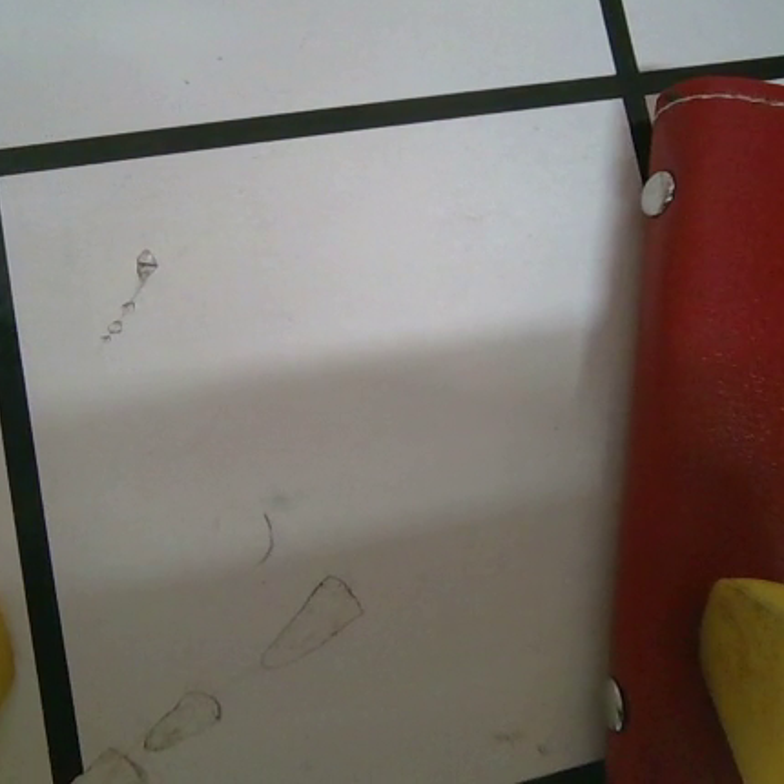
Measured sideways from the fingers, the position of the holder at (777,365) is 6.0 centimetres to the right.
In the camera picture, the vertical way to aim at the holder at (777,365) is up.
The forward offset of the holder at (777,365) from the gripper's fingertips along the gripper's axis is 2.0 centimetres.
